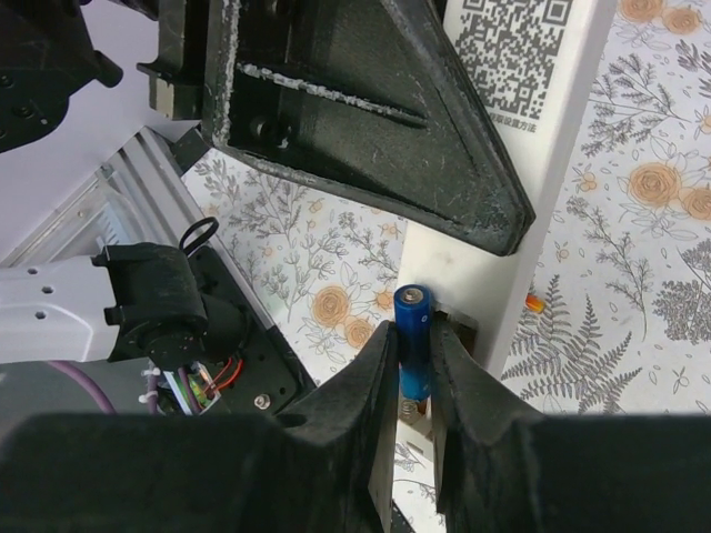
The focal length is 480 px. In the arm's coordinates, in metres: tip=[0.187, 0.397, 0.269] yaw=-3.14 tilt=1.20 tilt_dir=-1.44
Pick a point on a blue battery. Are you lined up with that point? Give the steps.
Blue battery: pixel (411, 309)
Going straight down, the gripper lands at: (517, 386)
Offset right in the image ~ 0.006 m, after correcting for the viewing angle (in raw pixels, the point is left of the landing spot)
Offset up in the image ~ 0.003 m
Image right, in the arm's axes = (cos(yaw), sin(yaw)) = (cos(-3.14), sin(-3.14)) = (-1.000, -0.002)
Image up, in the arm's axes = (-sin(yaw), cos(yaw)) = (0.002, -1.000)
Move = offset right * image right + offset up * image up = 0.006 * (-1.000, -0.002) + 0.003 * (0.002, -1.000) = (-0.006, -0.003) m
Goal = tip + move = (0.187, 0.397) + (-0.006, -0.003) = (0.181, 0.394) m
Length of the move = sqrt((-0.006)**2 + (-0.003)**2) = 0.007 m
Lined up (within 0.02 m)? 0.007 < 0.02, so yes
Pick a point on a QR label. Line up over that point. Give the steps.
QR label: pixel (519, 44)
Going straight down, the gripper lands at: (517, 386)
Offset right in the image ~ 0.042 m
Offset up in the image ~ 0.053 m
Image right, in the arm's axes = (cos(yaw), sin(yaw)) = (cos(-3.14), sin(-3.14)) = (-1.000, -0.002)
Image up, in the arm's axes = (-sin(yaw), cos(yaw)) = (0.002, -1.000)
Move = offset right * image right + offset up * image up = 0.042 * (-1.000, -0.002) + 0.053 * (0.002, -1.000) = (-0.042, -0.053) m
Goal = tip + move = (0.187, 0.397) + (-0.042, -0.053) = (0.145, 0.344) m
Length of the move = sqrt((-0.042)**2 + (-0.053)**2) = 0.068 m
Already lined up (within 0.02 m)? 0.068 >= 0.02, so no
